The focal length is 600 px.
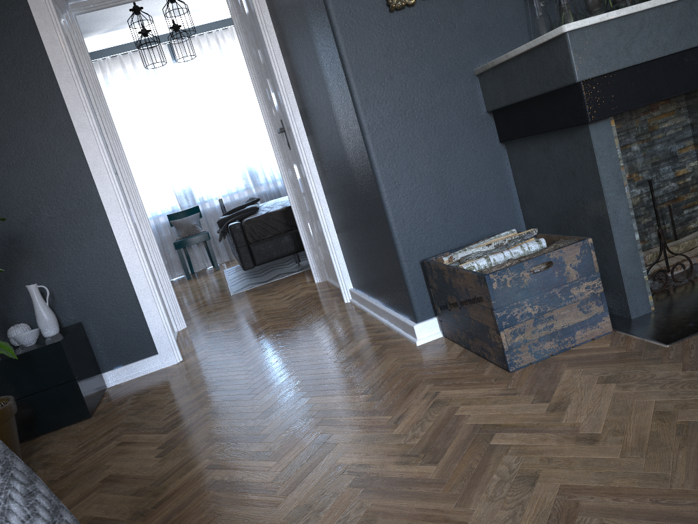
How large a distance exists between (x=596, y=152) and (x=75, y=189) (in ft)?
8.27

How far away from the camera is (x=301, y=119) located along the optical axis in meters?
3.33

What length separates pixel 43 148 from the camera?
10.1 ft

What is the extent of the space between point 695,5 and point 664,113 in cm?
72

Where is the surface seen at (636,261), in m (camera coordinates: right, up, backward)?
(0.95, 0.03, -2.00)

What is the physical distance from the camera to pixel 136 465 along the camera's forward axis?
81.5 inches

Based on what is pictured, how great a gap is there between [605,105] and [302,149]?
183cm

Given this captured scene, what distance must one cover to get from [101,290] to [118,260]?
18cm

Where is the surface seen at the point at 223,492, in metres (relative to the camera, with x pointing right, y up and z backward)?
(-0.35, -0.62, -1.69)

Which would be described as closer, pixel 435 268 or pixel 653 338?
pixel 653 338

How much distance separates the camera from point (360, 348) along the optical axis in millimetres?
2602

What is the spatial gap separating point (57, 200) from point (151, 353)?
36.9 inches

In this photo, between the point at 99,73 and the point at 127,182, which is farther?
the point at 99,73

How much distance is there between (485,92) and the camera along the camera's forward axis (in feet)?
7.76

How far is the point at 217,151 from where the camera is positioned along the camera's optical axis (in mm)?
7619

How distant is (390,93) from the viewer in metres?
2.31

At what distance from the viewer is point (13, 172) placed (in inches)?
121

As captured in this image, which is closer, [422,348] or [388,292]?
[422,348]

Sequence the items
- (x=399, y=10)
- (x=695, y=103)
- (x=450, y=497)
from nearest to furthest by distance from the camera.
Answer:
1. (x=450, y=497)
2. (x=399, y=10)
3. (x=695, y=103)

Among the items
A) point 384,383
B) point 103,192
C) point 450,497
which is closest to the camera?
point 450,497

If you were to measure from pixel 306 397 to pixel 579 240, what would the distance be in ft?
3.60

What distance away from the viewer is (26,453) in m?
2.56

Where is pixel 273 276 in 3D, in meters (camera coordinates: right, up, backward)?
(-0.67, -0.04, -5.36)
